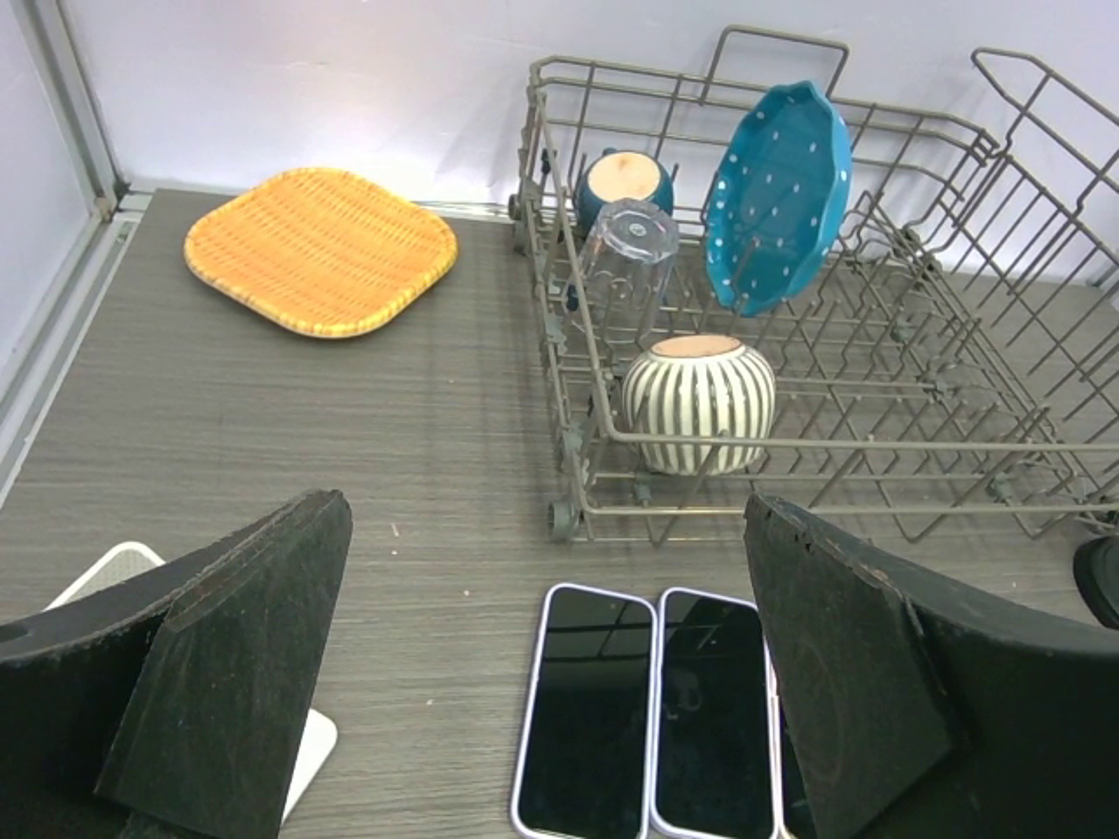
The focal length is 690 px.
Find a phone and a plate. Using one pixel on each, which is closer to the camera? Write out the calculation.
Phone: pixel (581, 782), depth ~ 37.8 cm
Plate: pixel (782, 179), depth ~ 58.1 cm
Depths: 37.8 < 58.1
Closer to the camera: phone
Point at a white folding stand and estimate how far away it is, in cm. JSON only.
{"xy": [130, 558], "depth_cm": 30.2}
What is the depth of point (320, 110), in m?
0.652
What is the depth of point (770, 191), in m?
0.599
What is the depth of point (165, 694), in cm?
7.8
